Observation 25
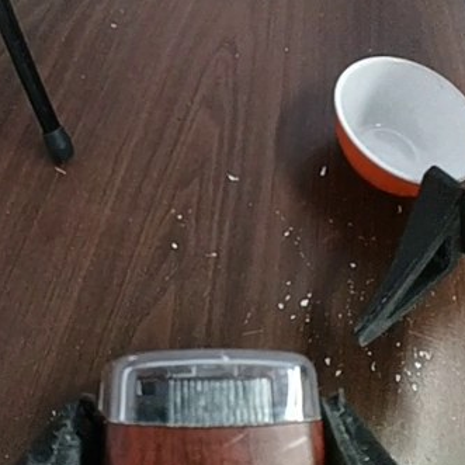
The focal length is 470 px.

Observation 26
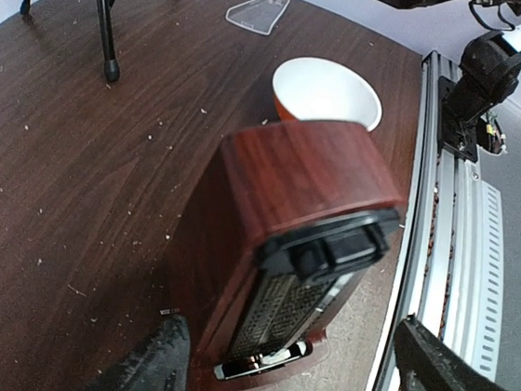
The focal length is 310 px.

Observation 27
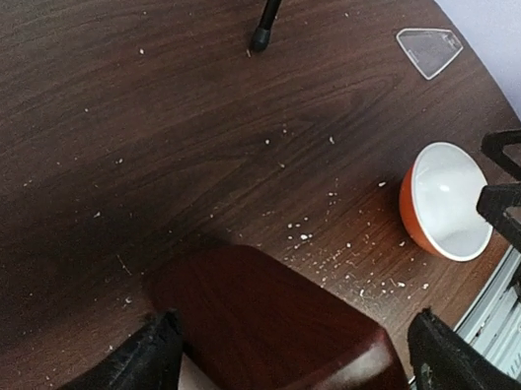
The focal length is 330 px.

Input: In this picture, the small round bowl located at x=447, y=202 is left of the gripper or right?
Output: From what I can see, right.
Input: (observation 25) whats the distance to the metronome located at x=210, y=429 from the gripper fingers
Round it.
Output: 3 cm.
